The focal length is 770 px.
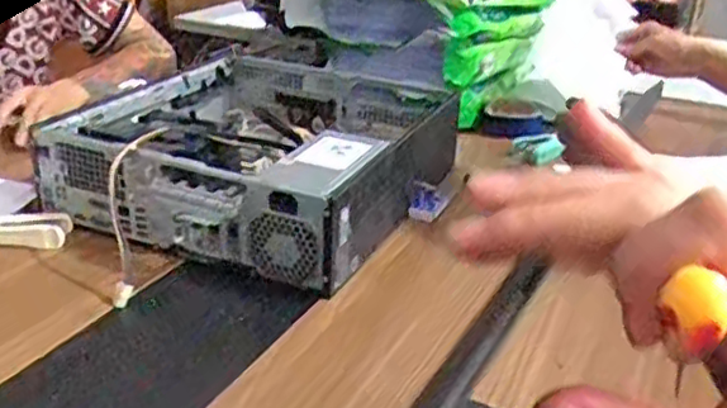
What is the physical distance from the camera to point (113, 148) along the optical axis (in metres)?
0.753

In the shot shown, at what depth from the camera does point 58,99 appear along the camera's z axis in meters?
1.069

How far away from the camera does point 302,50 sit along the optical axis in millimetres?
1389

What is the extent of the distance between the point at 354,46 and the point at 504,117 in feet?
0.833

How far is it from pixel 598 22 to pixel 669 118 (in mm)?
207

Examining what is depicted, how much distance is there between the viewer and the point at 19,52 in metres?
1.266

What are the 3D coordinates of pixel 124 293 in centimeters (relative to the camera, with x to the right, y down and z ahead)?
(-20.8, 7.8, 67.2)

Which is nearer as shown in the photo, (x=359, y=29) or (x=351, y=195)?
(x=351, y=195)

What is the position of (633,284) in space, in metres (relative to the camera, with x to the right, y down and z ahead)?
(0.067, 0.020, 0.192)

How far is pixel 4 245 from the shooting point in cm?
75.5

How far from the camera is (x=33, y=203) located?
813 mm

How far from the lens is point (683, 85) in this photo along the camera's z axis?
1346 millimetres

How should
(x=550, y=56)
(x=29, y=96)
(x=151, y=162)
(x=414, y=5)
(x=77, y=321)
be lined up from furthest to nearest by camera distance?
(x=550, y=56) → (x=414, y=5) → (x=29, y=96) → (x=151, y=162) → (x=77, y=321)

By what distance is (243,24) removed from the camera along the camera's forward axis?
1684mm

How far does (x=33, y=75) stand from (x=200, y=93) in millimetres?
414

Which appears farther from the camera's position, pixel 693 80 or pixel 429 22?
pixel 693 80

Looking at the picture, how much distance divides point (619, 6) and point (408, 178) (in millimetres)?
1214

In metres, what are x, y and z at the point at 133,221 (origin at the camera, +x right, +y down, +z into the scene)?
(-0.227, 0.017, 0.764)

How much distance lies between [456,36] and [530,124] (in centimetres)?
18.8

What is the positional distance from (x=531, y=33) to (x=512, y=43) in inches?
4.36

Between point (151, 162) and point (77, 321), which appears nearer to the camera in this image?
point (77, 321)

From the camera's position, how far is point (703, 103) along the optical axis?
4.343 ft

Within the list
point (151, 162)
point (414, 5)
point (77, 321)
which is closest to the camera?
point (77, 321)
